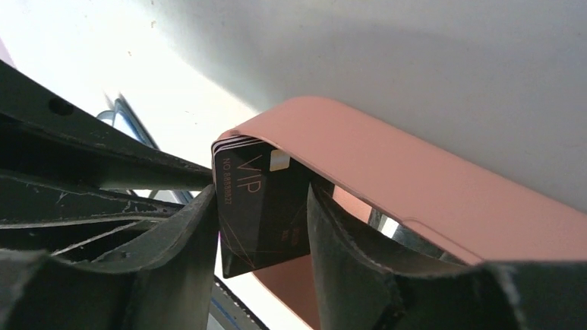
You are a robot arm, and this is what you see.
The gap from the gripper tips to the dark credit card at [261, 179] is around 1.7 centimeters.
